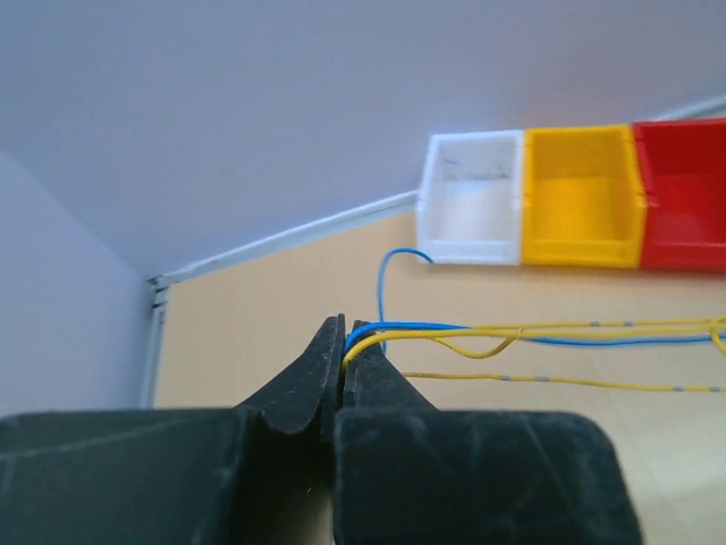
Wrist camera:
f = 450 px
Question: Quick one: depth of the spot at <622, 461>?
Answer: ~393 millimetres

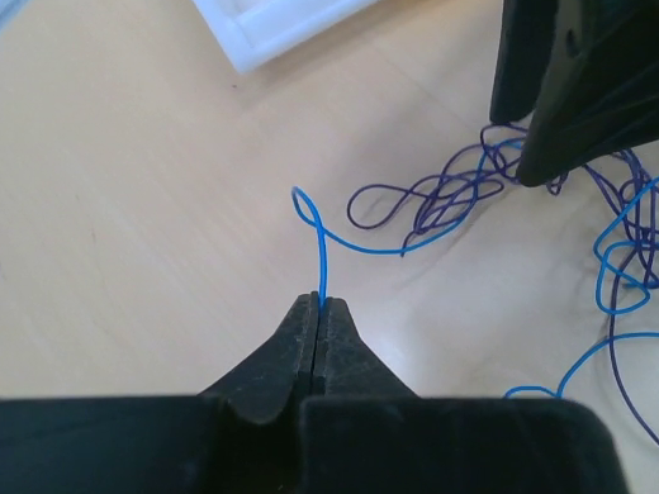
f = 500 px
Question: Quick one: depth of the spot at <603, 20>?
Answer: ~135 millimetres

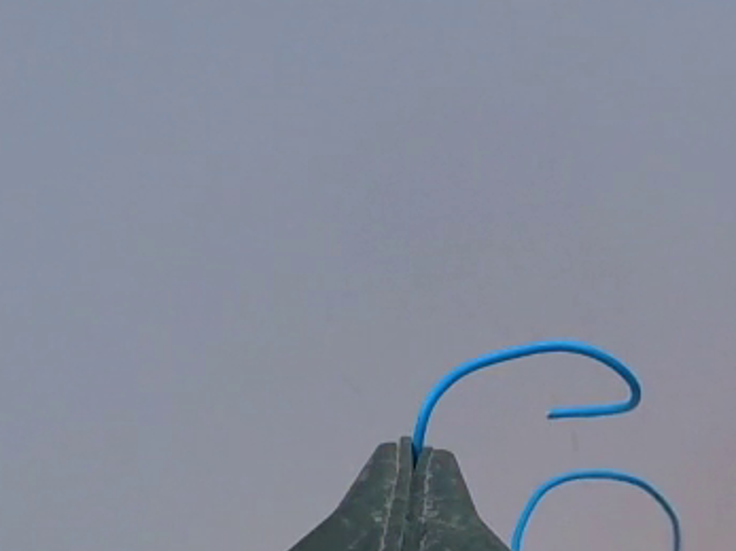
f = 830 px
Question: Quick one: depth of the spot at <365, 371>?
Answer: ~568 millimetres

